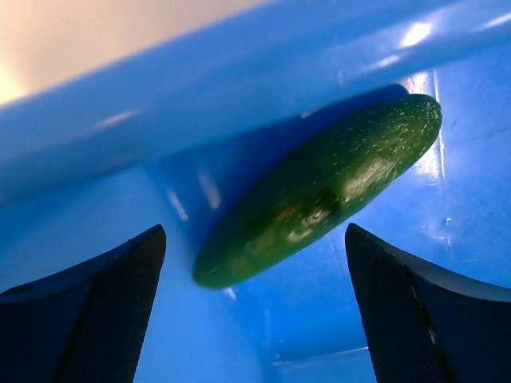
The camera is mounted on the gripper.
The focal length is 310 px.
Operator: how far is the cucumber at <319, 191> off the gripper centerline, left or right?
Robot: right 3 cm
Operator: Measured only along the gripper's pointing direction, how far away from the fingertips is the cucumber at <319, 191>?
Robot: 1 cm
